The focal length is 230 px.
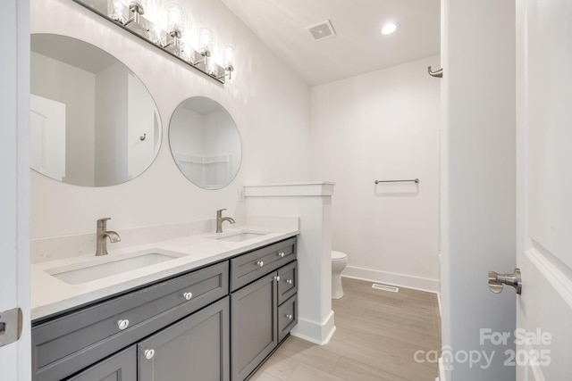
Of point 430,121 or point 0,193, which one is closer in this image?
point 0,193

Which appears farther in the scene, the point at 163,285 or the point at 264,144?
the point at 264,144

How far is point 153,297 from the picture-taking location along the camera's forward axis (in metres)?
0.89

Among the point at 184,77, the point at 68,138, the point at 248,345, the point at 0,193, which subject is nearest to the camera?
the point at 0,193

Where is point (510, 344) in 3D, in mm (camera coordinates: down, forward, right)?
(645, 954, 937)

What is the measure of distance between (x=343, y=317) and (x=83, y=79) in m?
2.58

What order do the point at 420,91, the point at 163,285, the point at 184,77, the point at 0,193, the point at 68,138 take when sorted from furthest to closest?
the point at 420,91 → the point at 184,77 → the point at 68,138 → the point at 163,285 → the point at 0,193

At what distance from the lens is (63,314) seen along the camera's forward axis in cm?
68

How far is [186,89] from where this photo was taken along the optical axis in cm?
169

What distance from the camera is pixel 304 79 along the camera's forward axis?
3.32 meters

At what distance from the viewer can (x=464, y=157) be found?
100cm

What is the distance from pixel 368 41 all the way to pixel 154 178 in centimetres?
252

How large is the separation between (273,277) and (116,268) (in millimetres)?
917

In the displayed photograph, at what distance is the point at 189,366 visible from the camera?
1013 millimetres

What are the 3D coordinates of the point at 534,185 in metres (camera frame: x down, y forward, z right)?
(-0.01, 0.46, 0.50)

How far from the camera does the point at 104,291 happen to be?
74 centimetres

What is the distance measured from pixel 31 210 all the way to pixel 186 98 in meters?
1.09

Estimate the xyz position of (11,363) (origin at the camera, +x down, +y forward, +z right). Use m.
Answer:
(0.29, 0.38, -0.46)

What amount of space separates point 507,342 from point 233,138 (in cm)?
214

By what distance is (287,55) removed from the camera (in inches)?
108

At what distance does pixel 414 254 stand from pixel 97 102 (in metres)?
3.29

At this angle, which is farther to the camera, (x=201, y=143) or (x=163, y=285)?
(x=201, y=143)

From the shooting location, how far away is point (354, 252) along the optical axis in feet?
10.4
